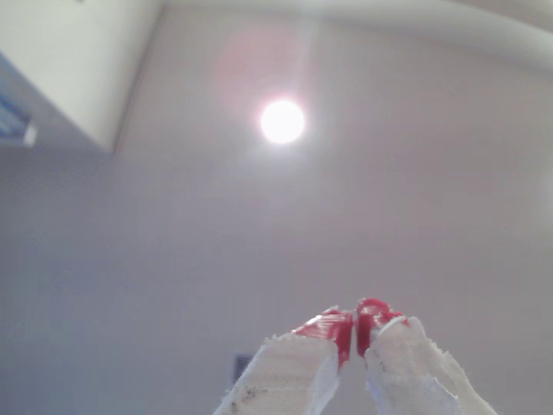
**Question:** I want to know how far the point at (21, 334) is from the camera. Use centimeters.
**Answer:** 76 cm

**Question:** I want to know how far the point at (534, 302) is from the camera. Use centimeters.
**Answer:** 73 cm

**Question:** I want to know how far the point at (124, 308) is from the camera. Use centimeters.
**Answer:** 76 cm

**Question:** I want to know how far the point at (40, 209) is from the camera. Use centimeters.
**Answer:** 80 cm

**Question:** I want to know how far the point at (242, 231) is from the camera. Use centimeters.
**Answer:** 78 cm

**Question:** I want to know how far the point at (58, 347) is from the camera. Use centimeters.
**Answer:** 75 cm

